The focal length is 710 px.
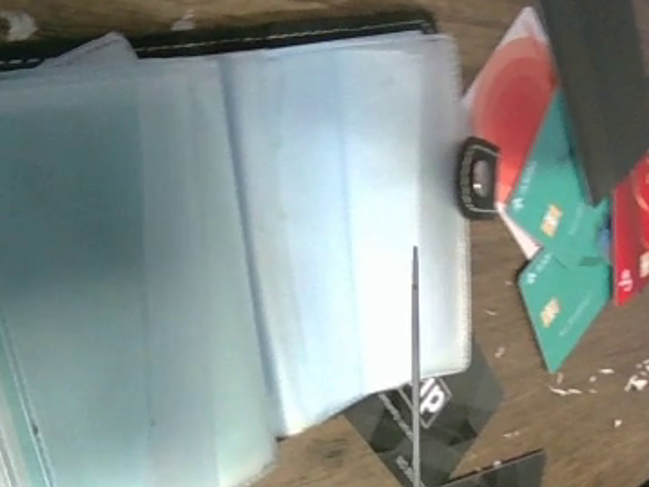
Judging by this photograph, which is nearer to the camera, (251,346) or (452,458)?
(251,346)

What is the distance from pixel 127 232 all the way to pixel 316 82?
6.2 cm

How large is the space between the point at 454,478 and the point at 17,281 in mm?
178

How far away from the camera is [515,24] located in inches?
9.00

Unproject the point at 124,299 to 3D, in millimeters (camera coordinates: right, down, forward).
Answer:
(-37, 11, 136)

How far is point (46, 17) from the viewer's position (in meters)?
0.143

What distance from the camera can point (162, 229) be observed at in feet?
0.464

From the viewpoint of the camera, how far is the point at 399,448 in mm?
226

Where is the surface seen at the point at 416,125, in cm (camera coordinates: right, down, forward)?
(2.4, -3.0, 18.6)

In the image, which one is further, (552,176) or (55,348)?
(552,176)

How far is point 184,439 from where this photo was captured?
0.150 metres

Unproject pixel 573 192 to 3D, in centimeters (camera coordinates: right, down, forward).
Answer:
(9.5, -1.9, 26.4)

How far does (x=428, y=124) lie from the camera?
18.7 cm

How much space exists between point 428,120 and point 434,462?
0.396ft

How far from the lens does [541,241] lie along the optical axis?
25.5cm

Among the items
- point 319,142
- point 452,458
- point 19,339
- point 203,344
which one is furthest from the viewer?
point 452,458

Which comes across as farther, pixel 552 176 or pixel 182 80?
pixel 552 176

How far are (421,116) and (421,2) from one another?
38 millimetres

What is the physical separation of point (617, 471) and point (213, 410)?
0.865ft

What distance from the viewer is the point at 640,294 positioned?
1.046 ft

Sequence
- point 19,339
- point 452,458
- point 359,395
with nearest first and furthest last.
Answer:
point 19,339
point 359,395
point 452,458

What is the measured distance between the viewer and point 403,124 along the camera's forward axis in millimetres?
184
